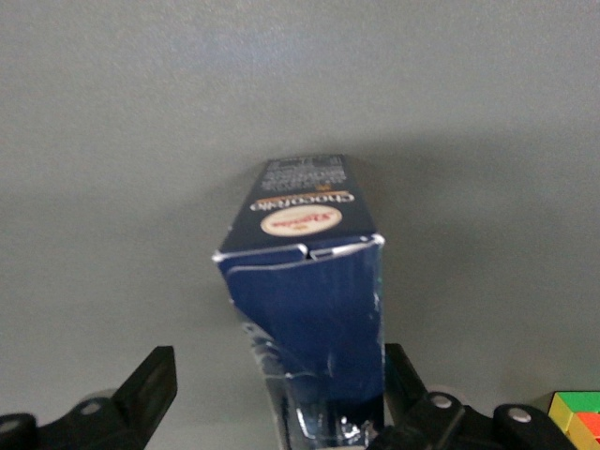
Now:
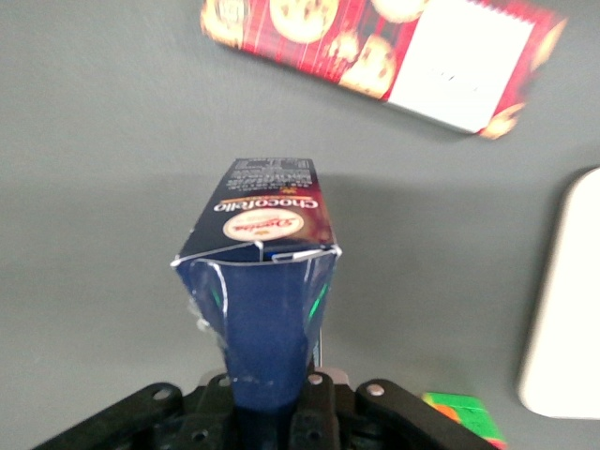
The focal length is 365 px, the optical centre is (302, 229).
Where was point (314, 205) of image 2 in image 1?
moved
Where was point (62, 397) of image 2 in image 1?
out of view
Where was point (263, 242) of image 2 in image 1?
moved
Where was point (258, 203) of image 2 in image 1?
moved
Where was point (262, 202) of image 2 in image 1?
moved
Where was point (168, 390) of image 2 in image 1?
on the gripper
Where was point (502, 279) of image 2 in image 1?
out of view
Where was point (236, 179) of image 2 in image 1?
moved
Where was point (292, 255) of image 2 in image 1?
moved
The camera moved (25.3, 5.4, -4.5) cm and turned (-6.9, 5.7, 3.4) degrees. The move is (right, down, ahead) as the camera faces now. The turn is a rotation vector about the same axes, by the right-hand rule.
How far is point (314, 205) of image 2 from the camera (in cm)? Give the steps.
Match in image 1: it moved, so can't triangulate
Depth by eye: about 11.7 cm
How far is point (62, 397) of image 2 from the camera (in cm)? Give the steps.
Match in image 1: out of view, so can't triangulate
Depth by eye: about 32.9 cm
